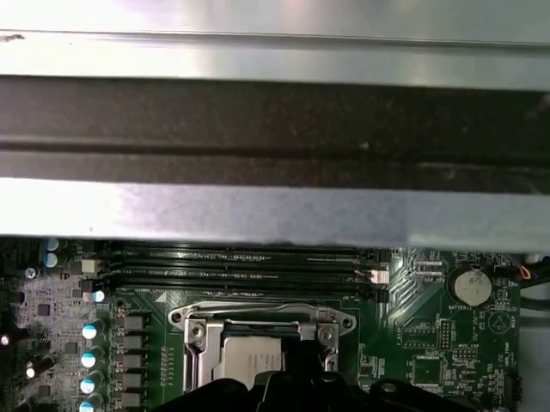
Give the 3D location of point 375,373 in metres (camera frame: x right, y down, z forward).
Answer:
(0.055, 0.091, 0.187)

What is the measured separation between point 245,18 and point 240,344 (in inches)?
7.72

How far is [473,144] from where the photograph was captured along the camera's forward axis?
0.038 m

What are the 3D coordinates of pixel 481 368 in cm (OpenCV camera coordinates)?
(11.5, 8.8, 18.7)

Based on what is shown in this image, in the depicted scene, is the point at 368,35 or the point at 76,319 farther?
the point at 368,35

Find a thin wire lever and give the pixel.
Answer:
[290,305]

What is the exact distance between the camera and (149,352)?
0.187m

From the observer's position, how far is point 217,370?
18.1 centimetres

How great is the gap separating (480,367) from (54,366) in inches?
9.36

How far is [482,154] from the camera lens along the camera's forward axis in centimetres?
3.9

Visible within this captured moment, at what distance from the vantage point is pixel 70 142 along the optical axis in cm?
3.8

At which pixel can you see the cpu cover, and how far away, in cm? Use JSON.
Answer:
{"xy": [193, 339], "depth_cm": 18.3}

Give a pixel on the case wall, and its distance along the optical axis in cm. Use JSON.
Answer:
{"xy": [259, 207], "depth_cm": 3.9}

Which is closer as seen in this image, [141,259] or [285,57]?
[141,259]

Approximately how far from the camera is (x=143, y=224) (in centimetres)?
3.9

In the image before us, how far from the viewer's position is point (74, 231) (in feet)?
0.130

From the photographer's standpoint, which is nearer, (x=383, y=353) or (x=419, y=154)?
(x=419, y=154)

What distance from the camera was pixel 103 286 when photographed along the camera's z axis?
17.7 cm

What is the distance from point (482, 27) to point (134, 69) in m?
0.222

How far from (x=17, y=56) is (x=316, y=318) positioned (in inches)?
9.81
